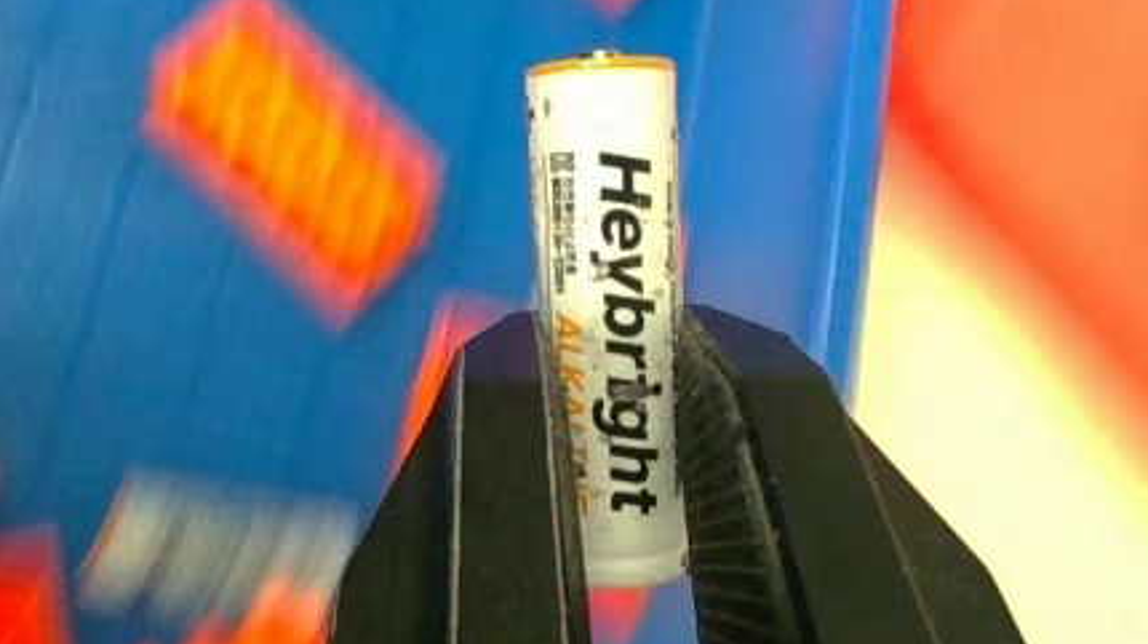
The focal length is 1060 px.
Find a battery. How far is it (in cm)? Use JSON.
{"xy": [604, 108], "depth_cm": 9.3}
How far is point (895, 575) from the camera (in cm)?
6.3
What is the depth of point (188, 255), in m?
0.209
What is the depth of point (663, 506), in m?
0.094
